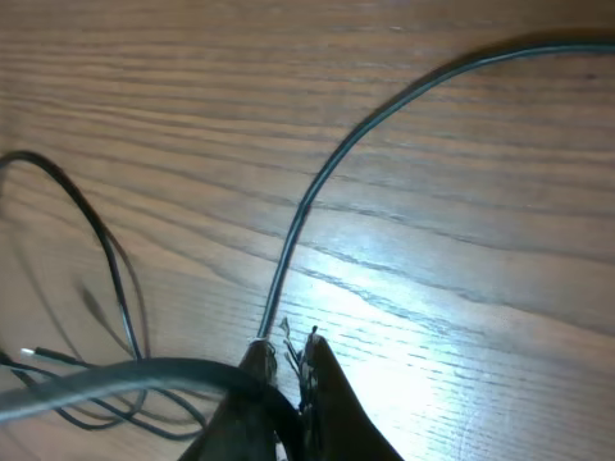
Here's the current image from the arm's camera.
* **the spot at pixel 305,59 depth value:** 7.0 in
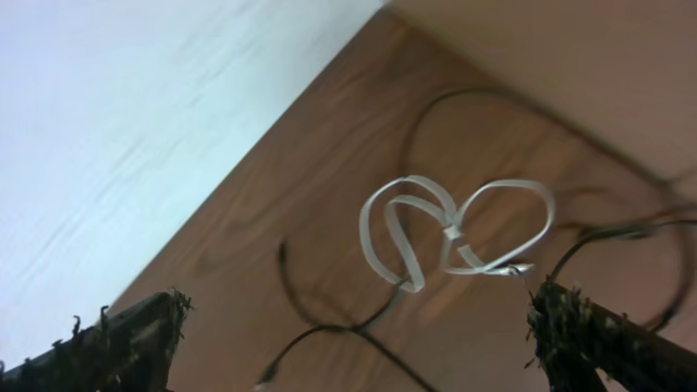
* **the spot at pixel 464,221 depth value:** 15.7 in
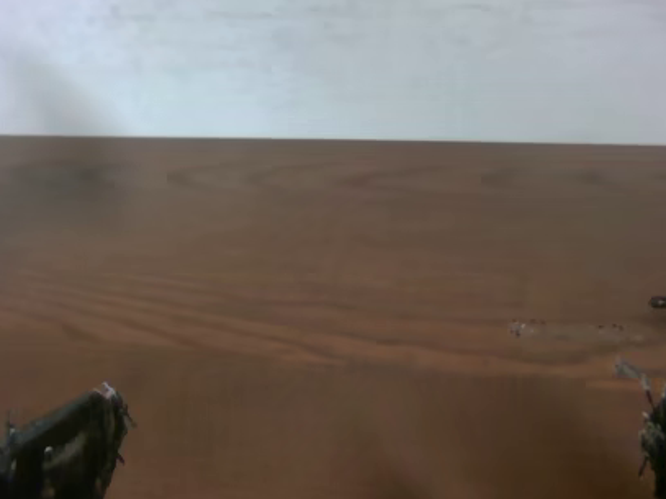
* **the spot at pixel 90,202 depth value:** 21.6 in
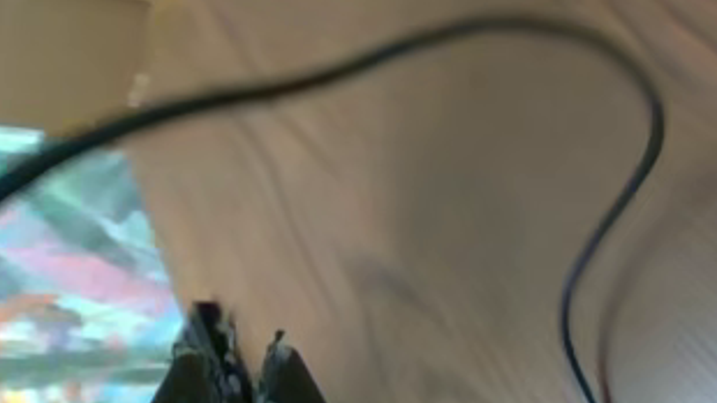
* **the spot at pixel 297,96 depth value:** 23.9 in
